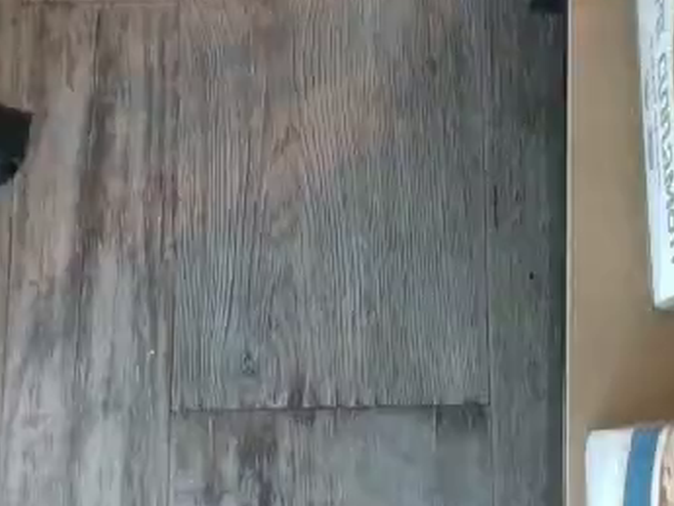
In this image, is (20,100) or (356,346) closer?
(356,346)

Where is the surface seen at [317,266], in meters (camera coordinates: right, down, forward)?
(-0.008, 0.006, 0.505)

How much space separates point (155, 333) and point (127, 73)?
0.384ft

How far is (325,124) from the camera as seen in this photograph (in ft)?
1.707

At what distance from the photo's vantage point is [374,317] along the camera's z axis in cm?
49.8

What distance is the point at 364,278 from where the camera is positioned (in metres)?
0.502

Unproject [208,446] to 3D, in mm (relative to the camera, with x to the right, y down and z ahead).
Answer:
(-53, 80, 493)

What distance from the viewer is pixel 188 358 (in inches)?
19.69

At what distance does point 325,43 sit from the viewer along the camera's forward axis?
0.530m

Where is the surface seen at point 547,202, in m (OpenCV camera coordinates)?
(0.092, -0.022, 0.506)

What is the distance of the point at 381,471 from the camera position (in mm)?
483

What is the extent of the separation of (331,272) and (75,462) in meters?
0.131

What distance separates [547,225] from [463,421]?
92mm

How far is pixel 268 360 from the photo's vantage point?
0.496m

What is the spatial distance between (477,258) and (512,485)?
9.7cm

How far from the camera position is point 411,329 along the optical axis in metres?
0.495

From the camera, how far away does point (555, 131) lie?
1.687ft

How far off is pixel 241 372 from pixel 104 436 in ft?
0.203

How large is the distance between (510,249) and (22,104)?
0.222 metres

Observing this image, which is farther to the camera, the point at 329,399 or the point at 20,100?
the point at 20,100
